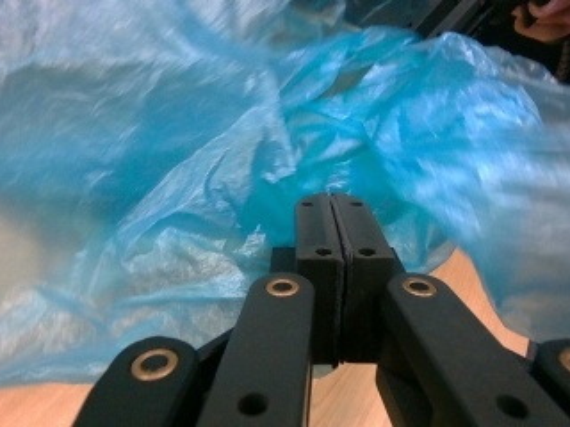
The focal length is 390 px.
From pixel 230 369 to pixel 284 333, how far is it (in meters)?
0.011

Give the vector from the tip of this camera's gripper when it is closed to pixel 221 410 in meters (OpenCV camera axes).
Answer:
(-0.019, 0.017, -0.066)

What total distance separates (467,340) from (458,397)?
12mm

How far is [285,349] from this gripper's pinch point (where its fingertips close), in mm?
58

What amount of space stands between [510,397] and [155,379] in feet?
0.155

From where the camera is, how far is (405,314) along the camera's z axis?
66 millimetres

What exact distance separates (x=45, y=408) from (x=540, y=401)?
29.7 centimetres

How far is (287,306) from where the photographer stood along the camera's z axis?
2.69 inches

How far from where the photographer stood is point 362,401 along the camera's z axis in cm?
27.2

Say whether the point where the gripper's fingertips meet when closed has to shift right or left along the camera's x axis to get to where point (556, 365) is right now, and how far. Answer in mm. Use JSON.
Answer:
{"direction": "right", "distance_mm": 28}

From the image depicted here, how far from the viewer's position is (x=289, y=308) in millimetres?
68

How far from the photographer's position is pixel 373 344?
0.274 feet

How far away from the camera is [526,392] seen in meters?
0.049

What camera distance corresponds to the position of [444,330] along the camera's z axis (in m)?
0.061

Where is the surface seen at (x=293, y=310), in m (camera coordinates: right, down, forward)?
(0.001, 0.017, 0.067)

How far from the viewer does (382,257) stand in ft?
0.262

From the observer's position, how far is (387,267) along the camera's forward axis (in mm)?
80

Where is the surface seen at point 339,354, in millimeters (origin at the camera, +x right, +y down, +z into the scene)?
(12, 31, 85)

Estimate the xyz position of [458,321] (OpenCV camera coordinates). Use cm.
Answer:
(2.9, 1.8, 6.4)

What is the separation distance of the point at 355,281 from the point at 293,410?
3.7 cm
